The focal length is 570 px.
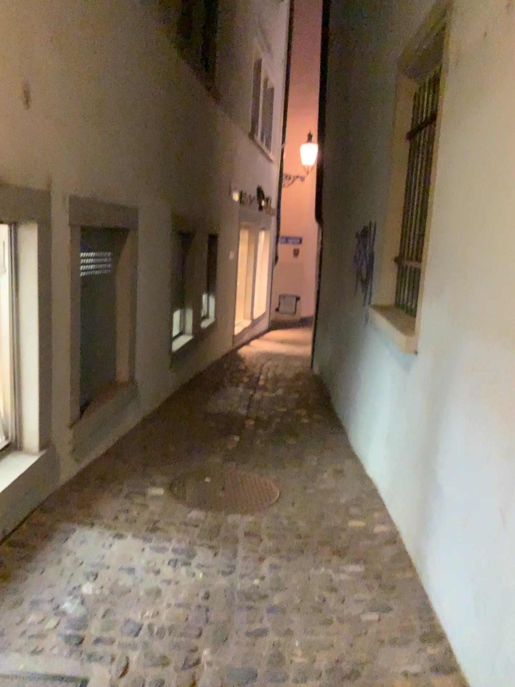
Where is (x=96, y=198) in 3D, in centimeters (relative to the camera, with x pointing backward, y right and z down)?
(-350, -98, -84)

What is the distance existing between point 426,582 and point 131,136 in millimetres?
3381

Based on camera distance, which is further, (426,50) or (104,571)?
(426,50)

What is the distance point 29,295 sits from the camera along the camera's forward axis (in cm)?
287

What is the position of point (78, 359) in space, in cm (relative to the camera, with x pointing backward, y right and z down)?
(-349, -109, 14)

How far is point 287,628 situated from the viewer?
7.17ft

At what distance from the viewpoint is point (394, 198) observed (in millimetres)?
3789

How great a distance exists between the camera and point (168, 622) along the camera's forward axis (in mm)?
2178

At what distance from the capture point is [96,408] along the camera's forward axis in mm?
3814

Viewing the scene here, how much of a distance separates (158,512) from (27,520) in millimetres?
678

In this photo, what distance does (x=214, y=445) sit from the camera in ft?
14.7

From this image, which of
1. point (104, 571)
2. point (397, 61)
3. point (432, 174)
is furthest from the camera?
point (397, 61)

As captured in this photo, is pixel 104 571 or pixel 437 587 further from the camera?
pixel 104 571

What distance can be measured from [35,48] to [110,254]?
1.61 m

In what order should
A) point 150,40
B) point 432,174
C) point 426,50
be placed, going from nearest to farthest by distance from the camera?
1. point 432,174
2. point 426,50
3. point 150,40

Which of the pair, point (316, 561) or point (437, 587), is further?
point (316, 561)

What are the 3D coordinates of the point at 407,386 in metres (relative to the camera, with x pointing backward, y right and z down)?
(-2.91, 0.77, 0.26)

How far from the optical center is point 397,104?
147 inches

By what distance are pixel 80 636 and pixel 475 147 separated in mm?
2268

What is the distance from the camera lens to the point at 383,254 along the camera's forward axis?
156 inches

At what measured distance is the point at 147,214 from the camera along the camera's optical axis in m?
4.56

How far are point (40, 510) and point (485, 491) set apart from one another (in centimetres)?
226

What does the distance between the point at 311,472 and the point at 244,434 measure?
1.00m
